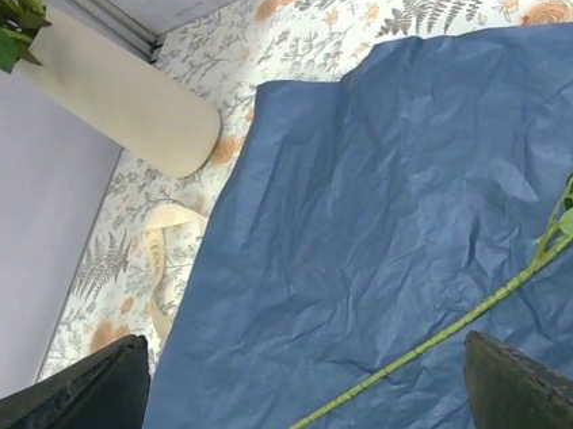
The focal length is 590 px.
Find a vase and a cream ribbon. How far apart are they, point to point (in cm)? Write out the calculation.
Vase: pixel (102, 83), depth ≈ 57.7 cm
Cream ribbon: pixel (170, 215), depth ≈ 67.5 cm
Difference across the image ≈ 13.0 cm
Depth difference = 67.5 - 57.7 = 9.8 cm
Total distance = √(difference across the image² + depth difference²) = √(13.0² + 9.8²) = 16.3 cm
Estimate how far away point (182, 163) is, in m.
0.667
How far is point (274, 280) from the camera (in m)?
0.520
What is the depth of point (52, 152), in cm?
86.2
